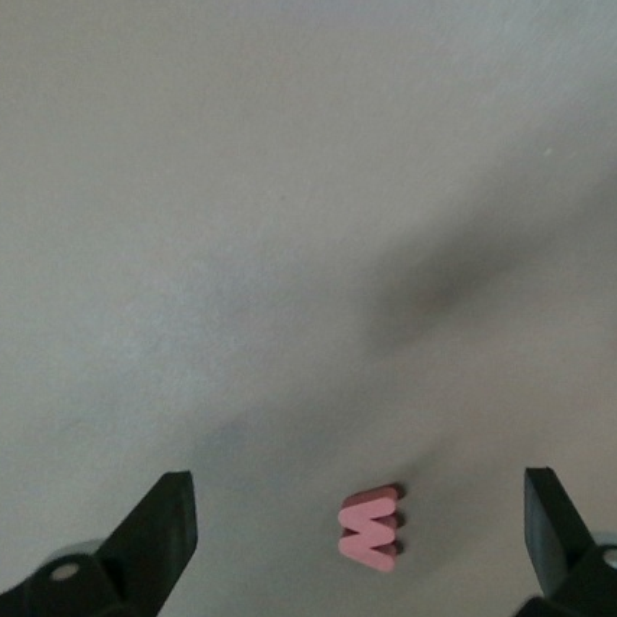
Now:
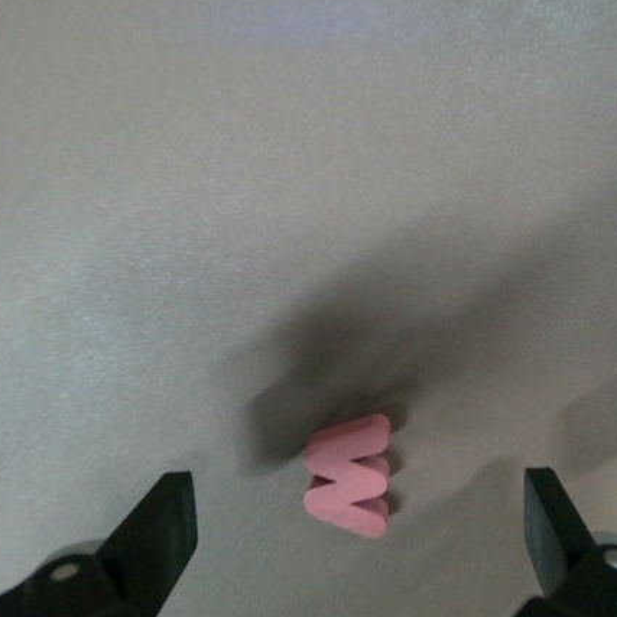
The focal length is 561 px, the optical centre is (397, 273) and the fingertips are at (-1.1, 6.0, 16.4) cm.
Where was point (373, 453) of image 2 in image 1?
[385, 514]
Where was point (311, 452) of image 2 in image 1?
[342, 514]
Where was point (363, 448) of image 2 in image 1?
[378, 511]
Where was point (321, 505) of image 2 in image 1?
[349, 548]
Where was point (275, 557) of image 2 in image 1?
[317, 583]
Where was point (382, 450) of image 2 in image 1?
[391, 512]
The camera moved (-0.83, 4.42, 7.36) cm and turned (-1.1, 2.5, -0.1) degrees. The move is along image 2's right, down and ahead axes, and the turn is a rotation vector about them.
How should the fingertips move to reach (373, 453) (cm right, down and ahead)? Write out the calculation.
Match in image 1: (385, 514)
Lens distortion: small
With the camera's turn undone = (385, 514) rotated by (1.1, -2.5, 0.1) degrees = (360, 502)
Parallax in y = 502 − 453 = 49 px
Pixels from centre = 502 − 273 = 229 px
Depth = (focal length × move down − pixels from centre × move ahead) ÷ parallax = (561 × 4.42 − 229 × 7.36) ÷ 49 = (2479.62 − 1685.44) ÷ 49 = 794.18 ÷ 49 = 16.2 cm
Right of the camera = (x − centre x) × depth ÷ focal length = (373 − 397) × 16.2 ÷ 561 = -0.7 cm
Down from the camera = (y − centre y) × depth ÷ focal length = (453 − 273) × 16.2 ÷ 561 = 5.2 cm
From the fingertips = (right, down, depth) − fingertips = (-0.7, 5.2, 16.2) − (-1.1, 6.0, 16.4) = (0.4, -0.8, -0.2) cm
Between the fingers? yes
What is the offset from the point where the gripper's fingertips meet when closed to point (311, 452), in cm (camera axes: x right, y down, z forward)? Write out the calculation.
Match in image 1: (342, 514)
Lens distortion: small
With the camera's turn undone = (342, 514) rotated by (1.1, -2.5, 0.1) degrees = (317, 502)
Parallax in y = 502 − 452 = 50 px
Pixels from centre = 502 − 273 = 229 px
Depth = (focal length × move down − pixels from centre × move ahead) ÷ parallax = (561 × 4.42 − 229 × 7.36) ÷ 50 = (2479.62 − 1685.44) ÷ 50 = 794.18 ÷ 50 = 15.9 cm
Right of the camera = (x − centre x) × depth ÷ focal length = (311 − 397) × 15.9 ÷ 561 = -2.4 cm
Down from the camera = (y − centre y) × depth ÷ focal length = (452 − 273) × 15.9 ÷ 561 = 5.1 cm
From the fingertips = (right, down, depth) − fingertips = (-2.4, 5.1, 15.9) − (-1.1, 6.0, 16.4) = (-1.3, -0.9, -0.5) cm
Between the fingers? yes
